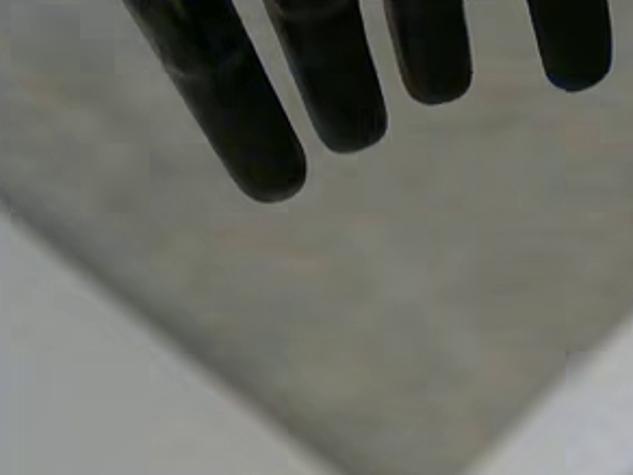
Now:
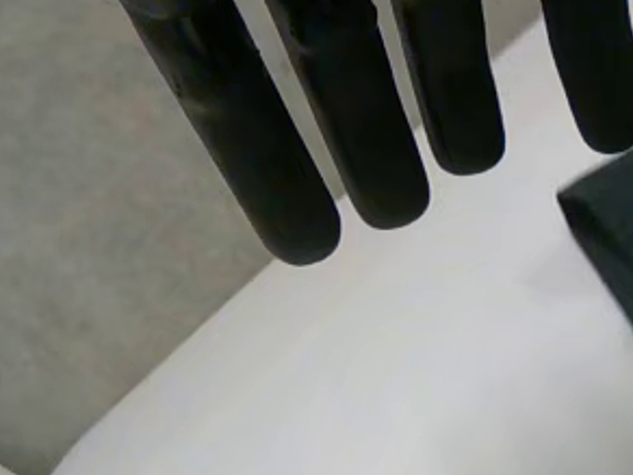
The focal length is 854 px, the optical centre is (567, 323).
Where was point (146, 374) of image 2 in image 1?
[596, 361]
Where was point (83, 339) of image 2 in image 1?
[543, 322]
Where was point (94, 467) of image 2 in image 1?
[547, 451]
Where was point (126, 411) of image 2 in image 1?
[578, 397]
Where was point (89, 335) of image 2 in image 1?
[549, 318]
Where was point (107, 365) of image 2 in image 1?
[562, 349]
